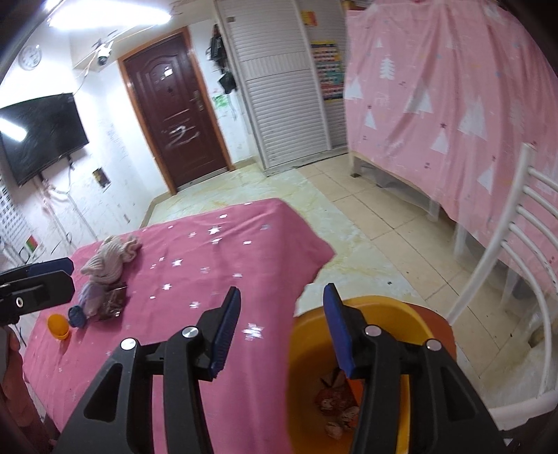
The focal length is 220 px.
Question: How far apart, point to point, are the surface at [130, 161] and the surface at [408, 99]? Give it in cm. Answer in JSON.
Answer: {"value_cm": 283.7}

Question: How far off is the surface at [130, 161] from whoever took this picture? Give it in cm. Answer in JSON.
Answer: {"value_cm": 204.3}

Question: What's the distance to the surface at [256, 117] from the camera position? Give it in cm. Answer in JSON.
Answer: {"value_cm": 179.7}

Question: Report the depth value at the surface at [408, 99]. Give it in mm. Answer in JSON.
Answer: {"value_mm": 902}

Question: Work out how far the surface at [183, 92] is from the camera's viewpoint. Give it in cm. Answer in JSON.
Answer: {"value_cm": 189.8}

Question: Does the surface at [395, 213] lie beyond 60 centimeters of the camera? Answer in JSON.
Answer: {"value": true}

